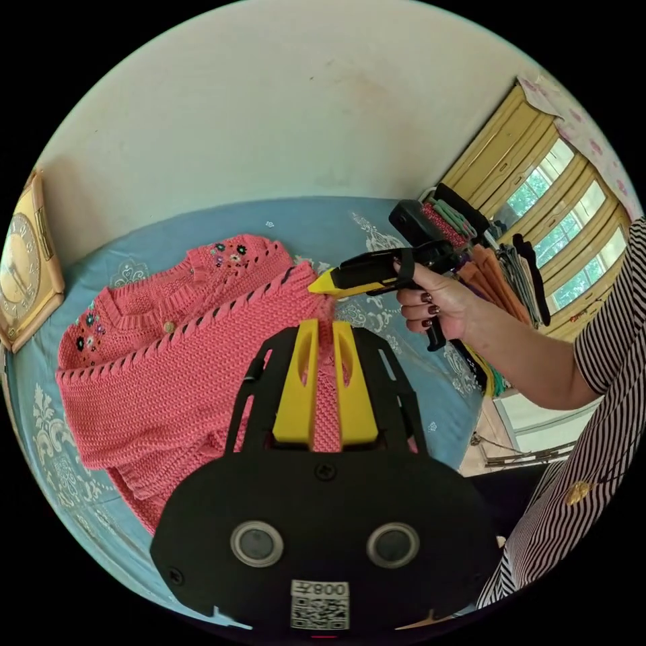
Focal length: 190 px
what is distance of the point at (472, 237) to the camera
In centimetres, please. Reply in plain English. The depth is 85.5 cm.
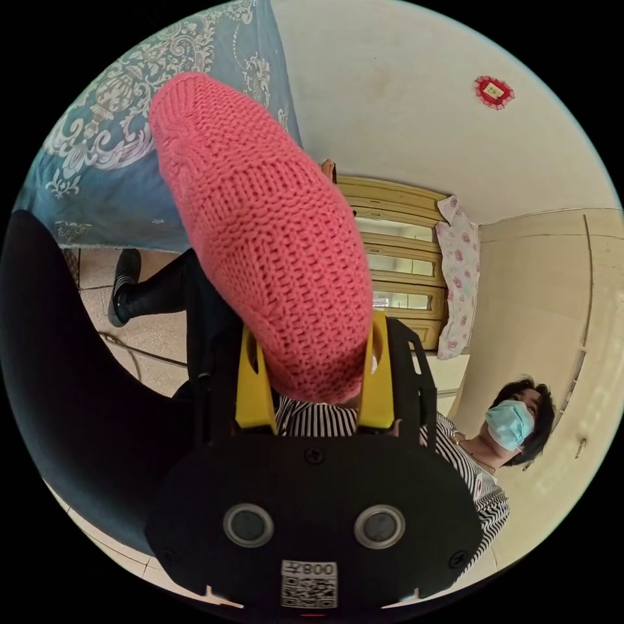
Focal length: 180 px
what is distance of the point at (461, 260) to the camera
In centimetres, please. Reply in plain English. The depth is 153.7 cm.
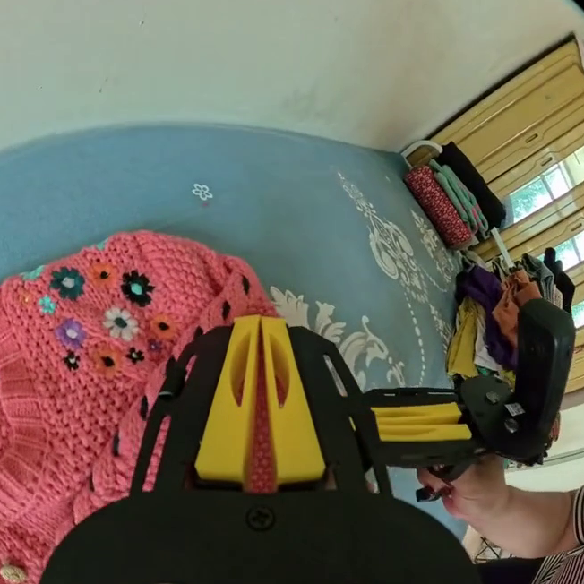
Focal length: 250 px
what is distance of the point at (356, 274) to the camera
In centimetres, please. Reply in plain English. The depth is 39.2 cm.
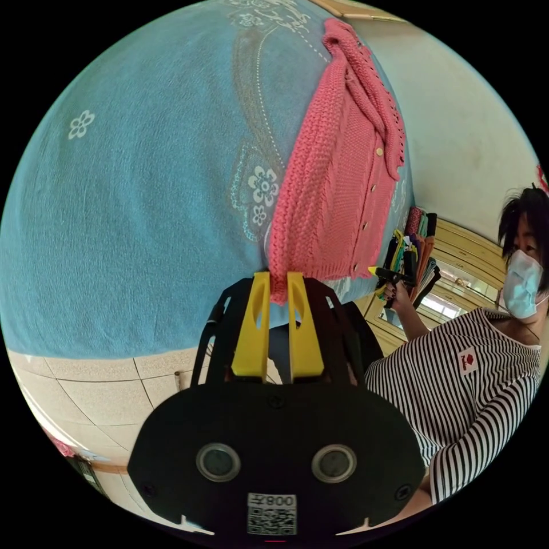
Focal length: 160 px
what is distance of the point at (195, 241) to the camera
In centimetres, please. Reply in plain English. The depth is 12.2 cm.
